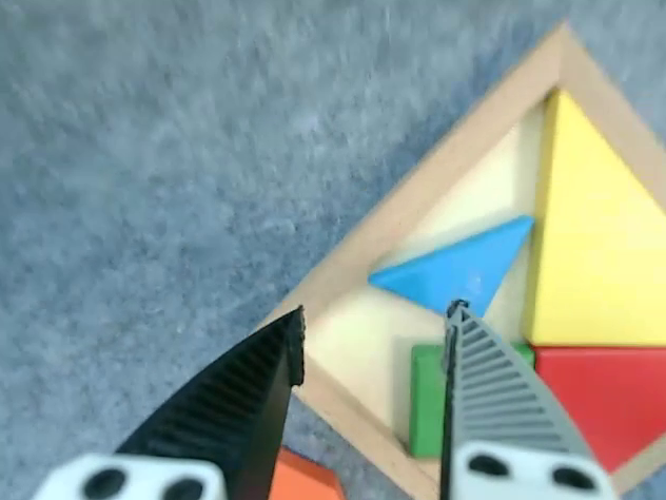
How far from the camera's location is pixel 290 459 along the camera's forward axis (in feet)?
0.513

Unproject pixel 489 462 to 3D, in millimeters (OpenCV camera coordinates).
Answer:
(25, 33, 75)

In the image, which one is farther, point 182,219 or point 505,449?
point 182,219

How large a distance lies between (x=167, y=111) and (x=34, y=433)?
0.396ft

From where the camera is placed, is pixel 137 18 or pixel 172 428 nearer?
pixel 172 428

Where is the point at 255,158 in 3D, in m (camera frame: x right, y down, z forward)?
(-0.022, -0.026, 0.136)

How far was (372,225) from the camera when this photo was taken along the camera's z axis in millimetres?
136

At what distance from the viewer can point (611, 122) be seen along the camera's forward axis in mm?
121

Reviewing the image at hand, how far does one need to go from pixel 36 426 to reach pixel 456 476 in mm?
154

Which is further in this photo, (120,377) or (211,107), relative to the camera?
(120,377)

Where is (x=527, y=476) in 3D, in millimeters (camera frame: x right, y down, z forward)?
(29, 34, 71)

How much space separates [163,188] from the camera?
139mm

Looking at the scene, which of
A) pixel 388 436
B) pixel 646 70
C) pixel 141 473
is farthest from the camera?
pixel 388 436

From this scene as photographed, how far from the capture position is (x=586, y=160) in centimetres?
12.3

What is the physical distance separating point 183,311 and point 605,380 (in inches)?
5.03

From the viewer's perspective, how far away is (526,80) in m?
0.122

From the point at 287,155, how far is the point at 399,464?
0.335 feet

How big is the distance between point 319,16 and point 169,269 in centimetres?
8.4

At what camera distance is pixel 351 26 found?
0.125 meters

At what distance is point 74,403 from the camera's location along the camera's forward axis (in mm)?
160

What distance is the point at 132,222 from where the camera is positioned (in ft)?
0.467

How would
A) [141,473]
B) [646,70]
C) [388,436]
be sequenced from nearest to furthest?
[141,473] → [646,70] → [388,436]

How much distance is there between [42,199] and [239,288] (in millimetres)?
63
